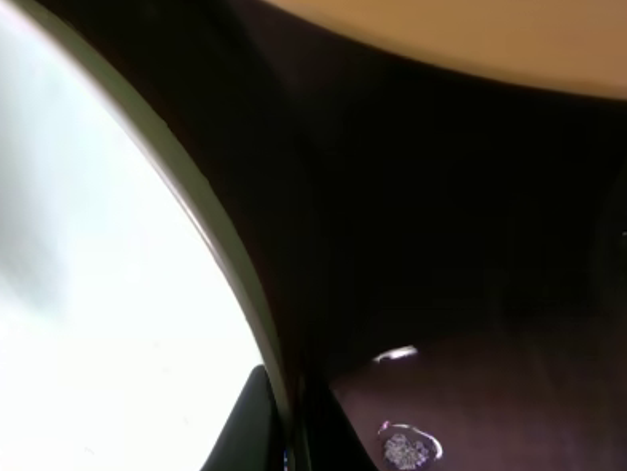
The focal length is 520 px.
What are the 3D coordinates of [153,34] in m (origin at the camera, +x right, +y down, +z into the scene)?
(-0.026, -0.032, 0.080)

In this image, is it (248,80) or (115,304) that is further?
(115,304)

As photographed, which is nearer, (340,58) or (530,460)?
(340,58)

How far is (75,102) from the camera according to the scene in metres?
0.085

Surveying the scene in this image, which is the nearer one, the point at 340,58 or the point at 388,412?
the point at 340,58

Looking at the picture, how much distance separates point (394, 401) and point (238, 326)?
32mm

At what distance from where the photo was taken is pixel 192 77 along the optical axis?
81mm

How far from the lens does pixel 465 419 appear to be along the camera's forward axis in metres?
0.097

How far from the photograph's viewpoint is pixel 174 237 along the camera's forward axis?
91mm

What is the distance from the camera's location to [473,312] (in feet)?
0.287

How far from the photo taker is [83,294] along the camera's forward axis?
0.340 feet

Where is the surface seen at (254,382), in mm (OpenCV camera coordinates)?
(-10, 24, 84)

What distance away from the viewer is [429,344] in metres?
0.092

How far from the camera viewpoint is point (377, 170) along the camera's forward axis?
3.15 inches

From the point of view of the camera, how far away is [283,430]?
0.077 metres

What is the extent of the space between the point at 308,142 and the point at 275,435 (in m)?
0.043

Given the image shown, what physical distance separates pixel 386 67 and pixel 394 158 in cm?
1.3

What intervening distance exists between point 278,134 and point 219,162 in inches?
0.46

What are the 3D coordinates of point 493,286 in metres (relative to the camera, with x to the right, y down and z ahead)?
(0.028, 0.008, 0.085)

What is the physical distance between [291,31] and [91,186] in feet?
0.151

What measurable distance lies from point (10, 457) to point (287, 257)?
0.324 feet
